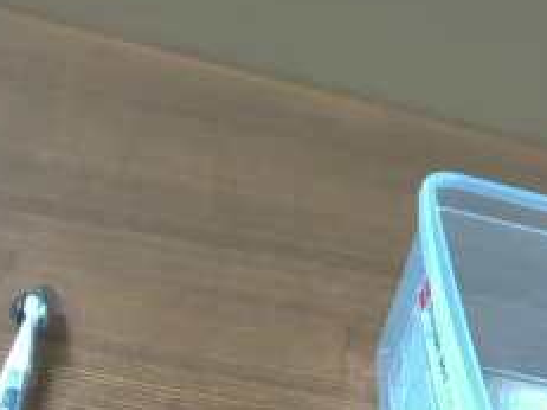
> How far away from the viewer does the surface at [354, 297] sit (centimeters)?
40.9 cm
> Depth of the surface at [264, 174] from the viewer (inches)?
19.2 in
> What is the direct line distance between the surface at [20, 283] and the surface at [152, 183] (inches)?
4.4 in
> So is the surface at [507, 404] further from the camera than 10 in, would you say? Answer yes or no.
yes
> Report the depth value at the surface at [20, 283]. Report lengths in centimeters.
35.5 cm
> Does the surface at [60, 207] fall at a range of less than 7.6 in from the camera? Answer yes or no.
no
